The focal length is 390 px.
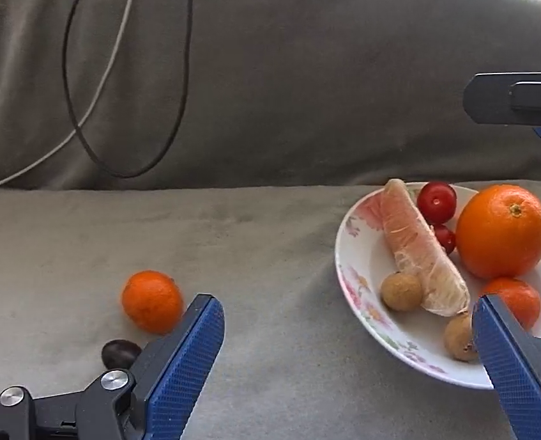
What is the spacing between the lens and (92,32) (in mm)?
246

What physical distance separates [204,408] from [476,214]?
19.7 cm

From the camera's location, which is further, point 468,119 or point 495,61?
point 468,119

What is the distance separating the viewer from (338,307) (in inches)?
9.42

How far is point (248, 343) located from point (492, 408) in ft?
0.477

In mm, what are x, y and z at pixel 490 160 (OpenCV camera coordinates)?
(225, -61, 357)

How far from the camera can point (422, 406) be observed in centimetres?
18.6

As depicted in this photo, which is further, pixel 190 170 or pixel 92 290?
pixel 190 170

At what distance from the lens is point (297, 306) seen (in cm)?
23.9

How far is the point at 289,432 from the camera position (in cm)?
17.9

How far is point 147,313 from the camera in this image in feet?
0.679

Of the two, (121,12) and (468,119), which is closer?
(121,12)

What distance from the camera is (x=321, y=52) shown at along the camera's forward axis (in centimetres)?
27.8

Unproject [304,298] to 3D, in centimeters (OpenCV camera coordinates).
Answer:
(2.0, 5.0, 24.4)

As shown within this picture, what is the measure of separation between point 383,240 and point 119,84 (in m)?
0.231

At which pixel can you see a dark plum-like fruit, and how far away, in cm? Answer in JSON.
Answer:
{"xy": [120, 352], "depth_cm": 19.4}

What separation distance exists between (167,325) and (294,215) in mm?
134

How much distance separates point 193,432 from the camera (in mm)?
178
